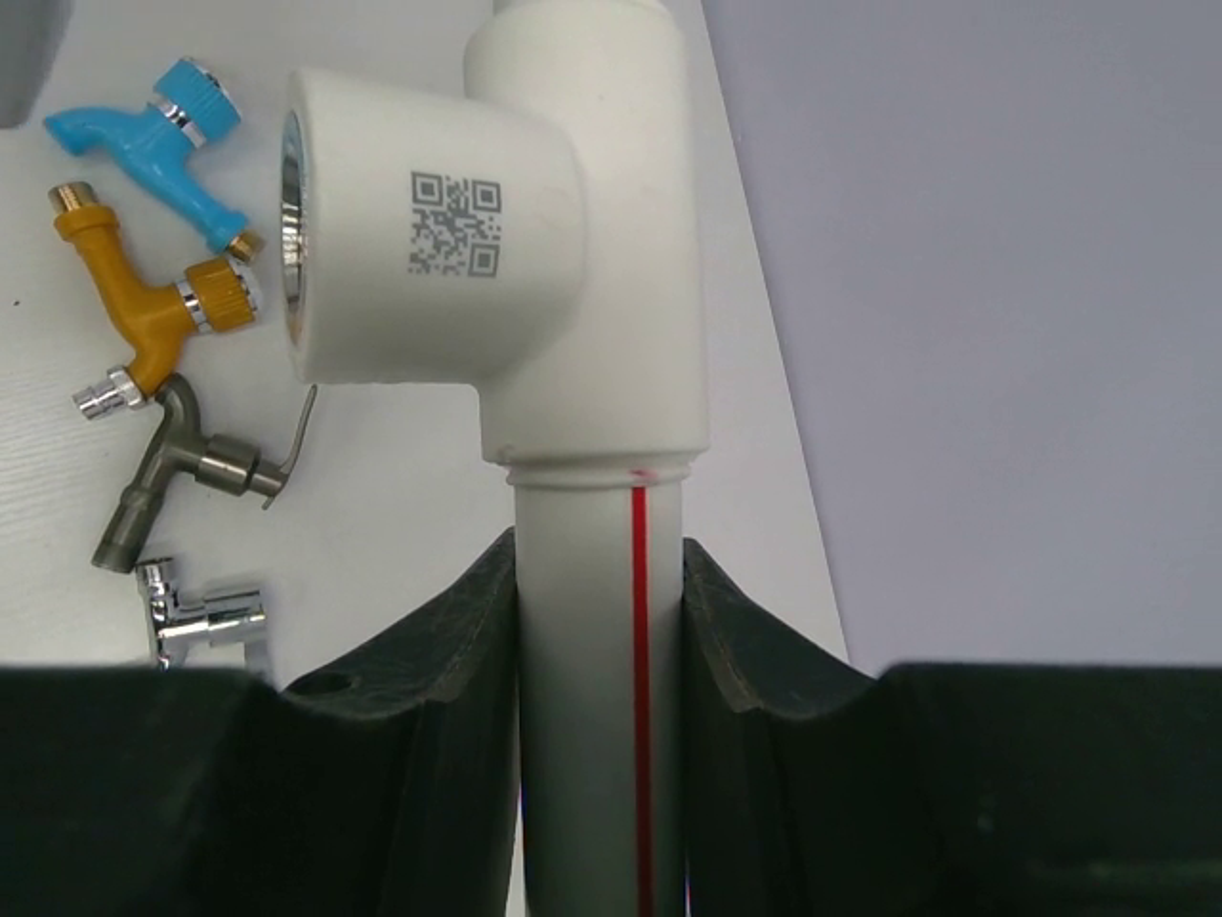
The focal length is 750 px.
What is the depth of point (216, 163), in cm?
42.0
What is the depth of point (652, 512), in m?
0.107
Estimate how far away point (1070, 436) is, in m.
0.501
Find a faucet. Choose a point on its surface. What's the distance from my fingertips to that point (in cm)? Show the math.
Where the fingertips would meet: at (599, 548), depth ≈ 14.9 cm
Faucet: at (193, 113), depth ≈ 38.8 cm
Ahead = object depth - fingertip depth = 38.8 - 14.9 = 23.9 cm
Right of the fingertips ≈ -21.8 cm
Down from the fingertips ≈ -19.8 cm
Straight-line distance = √(ahead² + right² + down²) = √(23.9² + (-21.8)² + (-19.8)²) = 37.9 cm
